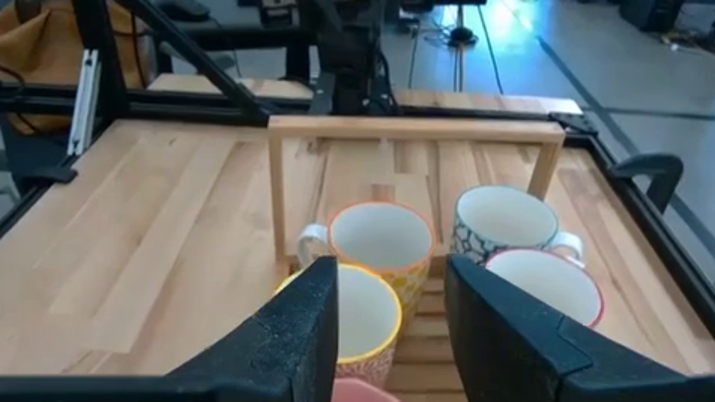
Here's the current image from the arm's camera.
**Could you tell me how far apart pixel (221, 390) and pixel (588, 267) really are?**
0.559 meters.

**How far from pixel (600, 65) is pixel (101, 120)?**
3.873 meters.

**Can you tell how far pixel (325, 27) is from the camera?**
0.449 meters.

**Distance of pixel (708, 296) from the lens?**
0.481 meters.

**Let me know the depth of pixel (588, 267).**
0.528 meters.

